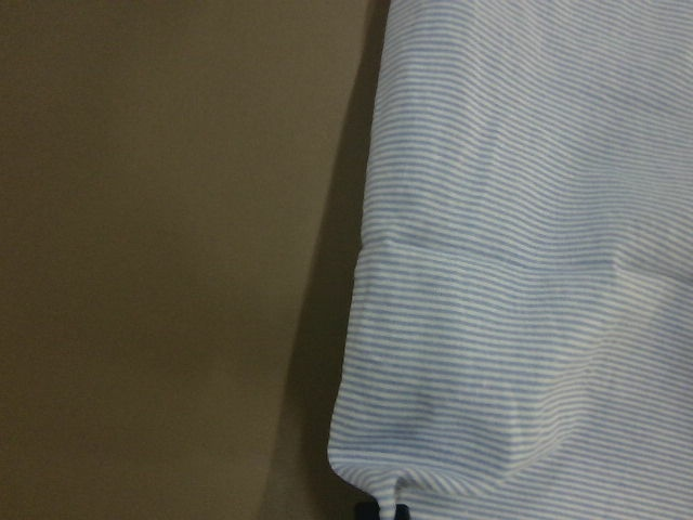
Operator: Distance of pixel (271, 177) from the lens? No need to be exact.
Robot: ~18 cm.
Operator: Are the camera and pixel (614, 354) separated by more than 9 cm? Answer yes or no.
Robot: Yes.
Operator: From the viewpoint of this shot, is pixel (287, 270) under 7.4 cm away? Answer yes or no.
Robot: No.
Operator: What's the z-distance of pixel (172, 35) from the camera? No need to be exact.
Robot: ~18 cm.
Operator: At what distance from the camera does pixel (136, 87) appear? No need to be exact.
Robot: ~18 cm.
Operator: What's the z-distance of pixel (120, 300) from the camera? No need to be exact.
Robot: ~17 cm.
